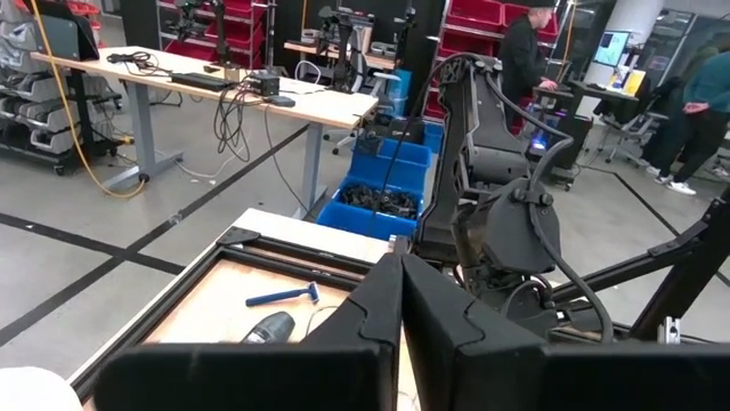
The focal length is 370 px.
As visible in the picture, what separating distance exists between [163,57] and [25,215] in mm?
1179

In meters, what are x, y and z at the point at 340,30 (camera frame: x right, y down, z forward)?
(-0.163, -1.054, 2.173)

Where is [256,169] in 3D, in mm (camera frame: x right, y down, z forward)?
(-893, -312, 2943)

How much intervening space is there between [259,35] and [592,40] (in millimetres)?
3754

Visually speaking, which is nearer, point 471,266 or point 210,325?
point 471,266

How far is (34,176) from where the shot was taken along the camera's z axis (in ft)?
7.61

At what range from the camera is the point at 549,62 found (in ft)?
12.54

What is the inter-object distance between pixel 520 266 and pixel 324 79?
2600 mm

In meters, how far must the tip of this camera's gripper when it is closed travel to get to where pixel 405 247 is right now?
0.66

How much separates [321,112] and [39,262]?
4.942ft

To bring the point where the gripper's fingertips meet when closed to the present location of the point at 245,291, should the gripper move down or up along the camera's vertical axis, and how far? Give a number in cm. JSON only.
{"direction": "down", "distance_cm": 11.8}

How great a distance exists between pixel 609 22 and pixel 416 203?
3.38 metres

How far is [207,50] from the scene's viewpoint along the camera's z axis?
347.4cm

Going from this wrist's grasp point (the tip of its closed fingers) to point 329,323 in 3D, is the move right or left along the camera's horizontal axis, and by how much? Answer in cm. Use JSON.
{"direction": "left", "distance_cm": 1.7}

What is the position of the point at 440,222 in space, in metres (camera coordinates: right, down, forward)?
(0.111, 0.020, 0.563)

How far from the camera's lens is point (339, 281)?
65.0 centimetres

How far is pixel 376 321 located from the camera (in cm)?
6.6

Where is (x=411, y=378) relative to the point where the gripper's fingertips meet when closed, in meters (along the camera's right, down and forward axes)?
(0.050, 0.217, 0.403)

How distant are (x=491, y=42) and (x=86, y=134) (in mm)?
3569

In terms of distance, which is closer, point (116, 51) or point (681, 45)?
point (116, 51)

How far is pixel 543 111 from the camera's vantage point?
368.3 cm

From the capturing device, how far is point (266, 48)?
4586mm

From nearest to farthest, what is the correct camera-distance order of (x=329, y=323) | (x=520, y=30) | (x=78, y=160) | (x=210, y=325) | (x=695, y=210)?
1. (x=329, y=323)
2. (x=210, y=325)
3. (x=78, y=160)
4. (x=520, y=30)
5. (x=695, y=210)

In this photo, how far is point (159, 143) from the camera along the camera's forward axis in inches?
120.26

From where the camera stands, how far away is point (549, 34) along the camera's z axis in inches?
144.92

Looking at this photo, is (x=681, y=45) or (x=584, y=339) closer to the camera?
(x=584, y=339)

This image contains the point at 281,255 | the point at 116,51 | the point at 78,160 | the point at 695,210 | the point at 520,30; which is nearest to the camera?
the point at 281,255
